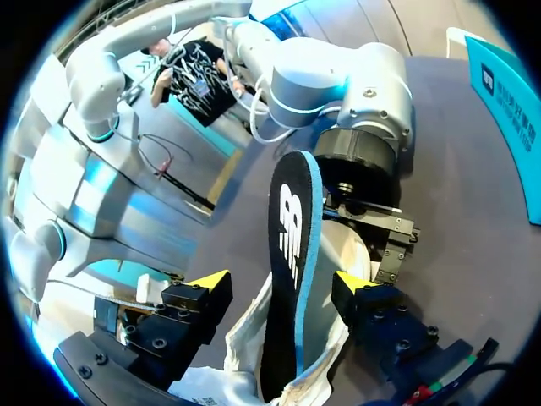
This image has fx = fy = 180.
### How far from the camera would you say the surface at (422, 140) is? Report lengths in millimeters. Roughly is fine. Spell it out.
two hundred four millimetres

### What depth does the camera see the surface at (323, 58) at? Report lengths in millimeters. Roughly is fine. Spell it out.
one hundred sixty-six millimetres

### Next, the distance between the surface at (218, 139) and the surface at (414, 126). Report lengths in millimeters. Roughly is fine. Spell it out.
two thousand four hundred thirty-five millimetres

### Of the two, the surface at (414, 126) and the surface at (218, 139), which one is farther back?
the surface at (218, 139)

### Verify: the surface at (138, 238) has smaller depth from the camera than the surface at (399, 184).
no

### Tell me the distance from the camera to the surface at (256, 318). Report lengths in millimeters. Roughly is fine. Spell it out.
one hundred thirty-two millimetres

